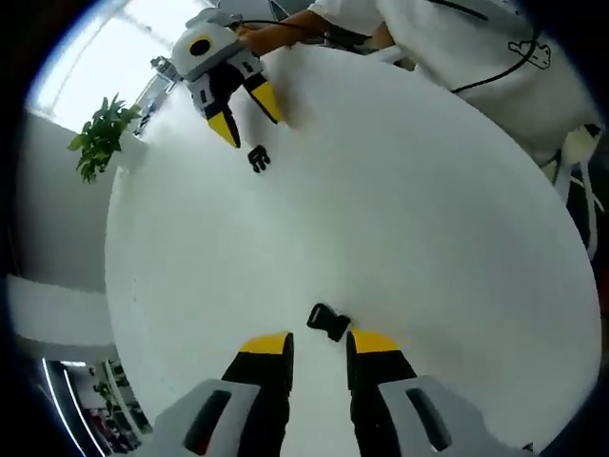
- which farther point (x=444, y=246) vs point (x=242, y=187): point (x=242, y=187)
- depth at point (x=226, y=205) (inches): 8
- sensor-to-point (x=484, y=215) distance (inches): 4
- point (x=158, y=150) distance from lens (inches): 15
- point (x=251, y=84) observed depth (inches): 6
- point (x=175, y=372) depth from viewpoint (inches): 9
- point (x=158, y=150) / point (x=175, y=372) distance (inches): 21
